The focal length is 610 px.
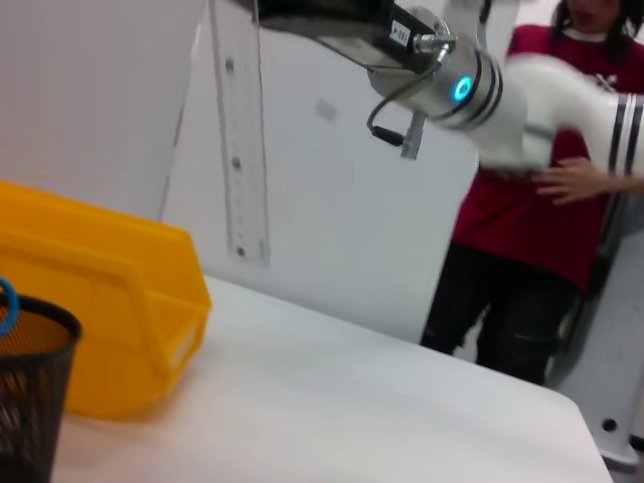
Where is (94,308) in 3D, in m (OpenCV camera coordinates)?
(-0.148, 0.043, 0.411)

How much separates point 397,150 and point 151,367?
19.73 inches

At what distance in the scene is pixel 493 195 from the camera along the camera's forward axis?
1331 millimetres

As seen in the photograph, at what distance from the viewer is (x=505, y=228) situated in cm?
132.5

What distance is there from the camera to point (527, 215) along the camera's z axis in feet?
4.28

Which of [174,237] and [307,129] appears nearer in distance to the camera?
[174,237]

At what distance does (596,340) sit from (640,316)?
0.488 ft

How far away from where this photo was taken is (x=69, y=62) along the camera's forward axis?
0.85 meters

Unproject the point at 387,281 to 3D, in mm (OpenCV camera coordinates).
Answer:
(100, 51, 846)

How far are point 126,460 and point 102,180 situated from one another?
56.3 centimetres

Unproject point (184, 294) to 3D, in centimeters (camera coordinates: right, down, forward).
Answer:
(-11.5, 4.4, 53.7)

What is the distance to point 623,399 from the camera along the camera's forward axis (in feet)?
6.35

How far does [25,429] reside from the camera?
29.3 centimetres

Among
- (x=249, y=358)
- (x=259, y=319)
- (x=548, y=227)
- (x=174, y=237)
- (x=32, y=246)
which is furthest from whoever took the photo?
(x=548, y=227)

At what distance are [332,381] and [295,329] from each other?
134 millimetres

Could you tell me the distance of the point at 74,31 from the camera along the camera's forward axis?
0.84 m

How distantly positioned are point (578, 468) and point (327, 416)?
0.24 meters

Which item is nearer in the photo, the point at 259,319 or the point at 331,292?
the point at 259,319

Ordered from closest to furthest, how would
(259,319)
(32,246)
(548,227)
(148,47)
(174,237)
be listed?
1. (32,246)
2. (174,237)
3. (259,319)
4. (148,47)
5. (548,227)

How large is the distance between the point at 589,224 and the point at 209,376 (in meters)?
1.02

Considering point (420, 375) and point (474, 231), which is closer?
point (420, 375)

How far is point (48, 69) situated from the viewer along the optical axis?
85.8cm

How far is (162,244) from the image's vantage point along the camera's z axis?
1.734 feet
